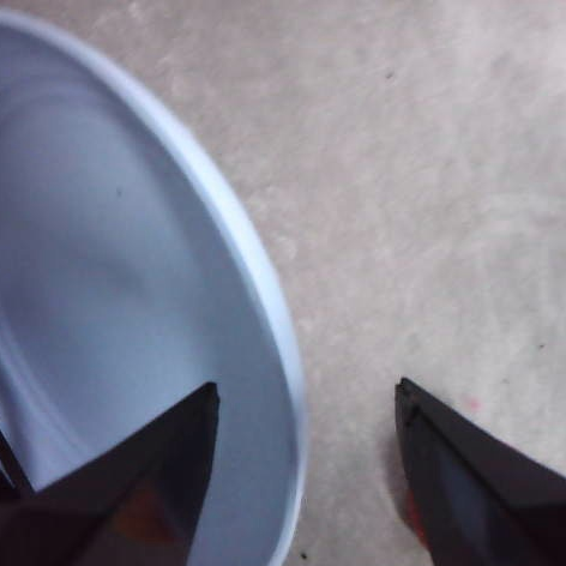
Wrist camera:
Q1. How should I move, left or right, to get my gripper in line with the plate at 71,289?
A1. Left

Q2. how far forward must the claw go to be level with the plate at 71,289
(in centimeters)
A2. Approximately 8.1 cm

